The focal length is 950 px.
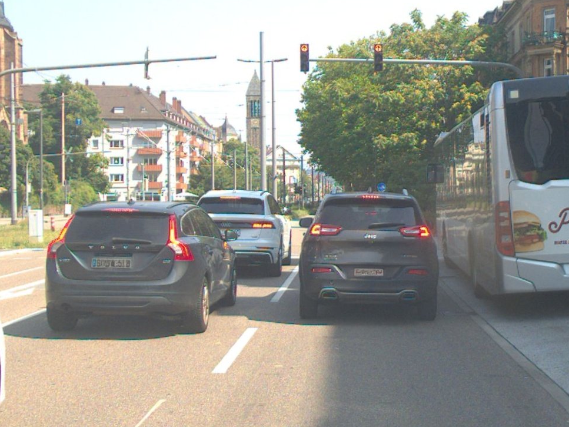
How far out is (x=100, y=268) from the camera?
10.7m

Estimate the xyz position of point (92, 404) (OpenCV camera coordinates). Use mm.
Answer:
(-1451, 1381, 7398)

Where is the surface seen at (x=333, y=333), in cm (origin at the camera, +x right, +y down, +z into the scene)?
(59, 135, 1125)

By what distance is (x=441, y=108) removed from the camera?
6714cm

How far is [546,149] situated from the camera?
1206 centimetres

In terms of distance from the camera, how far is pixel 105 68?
29.6 metres

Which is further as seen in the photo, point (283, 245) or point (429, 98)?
point (429, 98)

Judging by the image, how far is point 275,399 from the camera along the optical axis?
754 centimetres

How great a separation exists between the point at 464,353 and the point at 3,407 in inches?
202

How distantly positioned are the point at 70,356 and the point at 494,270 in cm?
555

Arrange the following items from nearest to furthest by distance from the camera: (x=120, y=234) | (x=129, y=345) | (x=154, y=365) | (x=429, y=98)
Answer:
(x=154, y=365) < (x=129, y=345) < (x=120, y=234) < (x=429, y=98)

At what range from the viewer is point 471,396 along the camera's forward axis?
24.7 ft

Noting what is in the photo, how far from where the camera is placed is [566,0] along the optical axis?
64.8 meters

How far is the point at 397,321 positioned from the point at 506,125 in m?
2.79

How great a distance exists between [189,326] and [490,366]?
3796 mm

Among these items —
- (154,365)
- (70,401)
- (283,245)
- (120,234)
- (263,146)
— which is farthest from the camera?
(263,146)

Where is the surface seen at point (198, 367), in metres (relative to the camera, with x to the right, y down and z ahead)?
(-0.79, 1.36, 8.92)

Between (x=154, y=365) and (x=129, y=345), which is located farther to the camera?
(x=129, y=345)

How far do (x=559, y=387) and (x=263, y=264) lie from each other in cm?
1123

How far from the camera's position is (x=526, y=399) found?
7372 mm

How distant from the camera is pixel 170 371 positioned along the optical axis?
8.76 meters

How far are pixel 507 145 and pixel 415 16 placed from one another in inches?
2557

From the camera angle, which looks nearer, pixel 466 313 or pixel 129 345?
pixel 129 345
